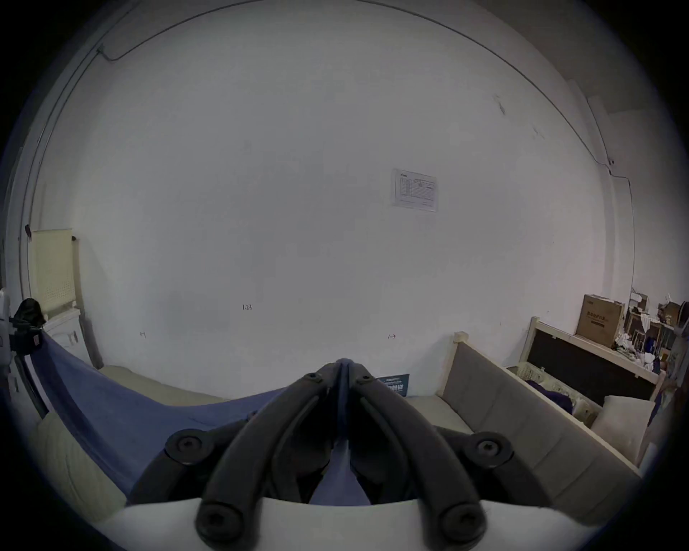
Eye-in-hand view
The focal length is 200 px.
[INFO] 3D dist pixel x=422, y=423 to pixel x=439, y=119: 1159 mm
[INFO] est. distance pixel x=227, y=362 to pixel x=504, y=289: 1478 mm
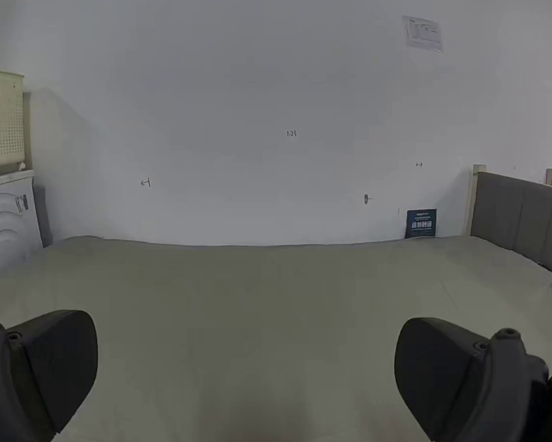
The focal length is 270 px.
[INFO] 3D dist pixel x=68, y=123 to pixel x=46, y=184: 357 mm
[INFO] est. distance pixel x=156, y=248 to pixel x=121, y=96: 693 mm
